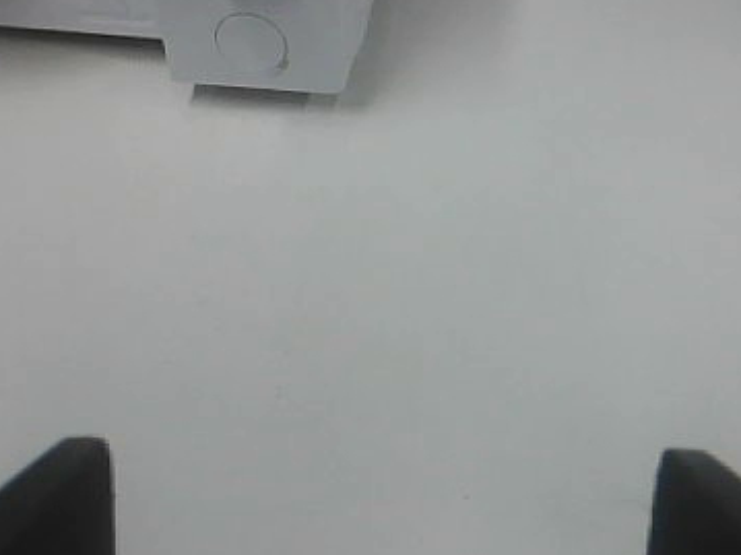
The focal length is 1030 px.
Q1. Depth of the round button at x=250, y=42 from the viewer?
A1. 0.488m

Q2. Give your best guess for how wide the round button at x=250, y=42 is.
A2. 0.033m

